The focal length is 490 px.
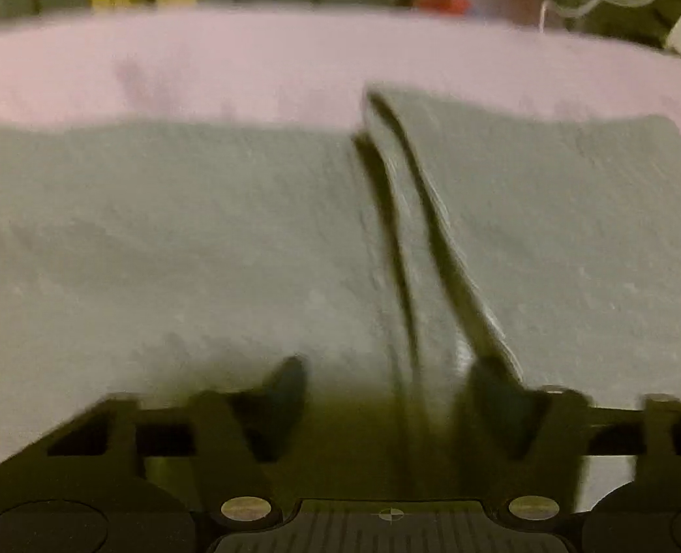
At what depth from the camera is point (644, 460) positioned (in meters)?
0.07

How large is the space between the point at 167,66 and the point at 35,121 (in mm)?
82

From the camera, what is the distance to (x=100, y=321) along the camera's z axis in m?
0.15

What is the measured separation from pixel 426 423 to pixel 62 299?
133 mm

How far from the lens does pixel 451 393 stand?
0.490ft

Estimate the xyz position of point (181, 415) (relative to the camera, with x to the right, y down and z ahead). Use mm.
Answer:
(-32, 28, 92)

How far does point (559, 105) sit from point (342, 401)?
0.832 feet

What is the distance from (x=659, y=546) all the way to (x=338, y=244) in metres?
0.15

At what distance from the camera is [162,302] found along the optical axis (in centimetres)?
16.3

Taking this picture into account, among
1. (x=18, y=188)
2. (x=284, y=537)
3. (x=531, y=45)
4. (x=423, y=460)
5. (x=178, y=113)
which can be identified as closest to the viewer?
(x=284, y=537)

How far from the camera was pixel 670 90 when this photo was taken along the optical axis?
1.177ft

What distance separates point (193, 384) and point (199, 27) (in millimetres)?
238

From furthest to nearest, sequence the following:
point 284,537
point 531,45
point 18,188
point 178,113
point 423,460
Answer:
point 531,45 → point 178,113 → point 18,188 → point 423,460 → point 284,537

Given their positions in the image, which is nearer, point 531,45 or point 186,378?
point 186,378

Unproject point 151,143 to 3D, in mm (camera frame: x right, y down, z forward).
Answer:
(-85, -58, 201)

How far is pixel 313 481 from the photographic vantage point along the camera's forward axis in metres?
0.13

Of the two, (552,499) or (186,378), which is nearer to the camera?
(552,499)

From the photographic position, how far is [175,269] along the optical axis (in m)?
0.17

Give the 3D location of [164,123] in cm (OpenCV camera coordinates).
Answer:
(-8.4, -7.0, 21.1)

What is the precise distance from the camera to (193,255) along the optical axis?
0.17m

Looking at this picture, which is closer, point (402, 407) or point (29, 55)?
point (402, 407)

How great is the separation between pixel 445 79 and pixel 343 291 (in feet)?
0.57

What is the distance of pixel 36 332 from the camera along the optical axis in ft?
0.49
